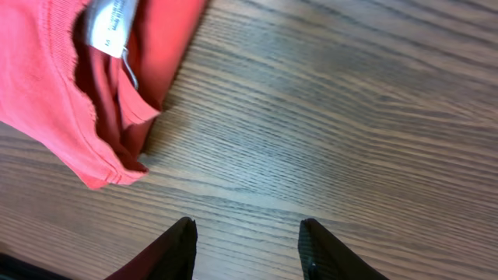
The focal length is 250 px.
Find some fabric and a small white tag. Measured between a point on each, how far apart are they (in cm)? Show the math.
Fabric: at (71, 101), depth: about 14.6 cm
Small white tag: at (110, 12), depth: about 12.9 cm
Difference in the image plane: about 5.4 cm
Depth difference = 14.6 - 12.9 = 1.7 cm
Total distance = sqrt(difference in the image plane^2 + depth difference^2) = sqrt(5.4^2 + 1.7^2) = 5.7 cm
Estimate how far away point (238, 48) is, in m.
0.146
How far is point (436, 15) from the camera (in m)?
0.121
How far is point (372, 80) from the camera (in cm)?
13.8
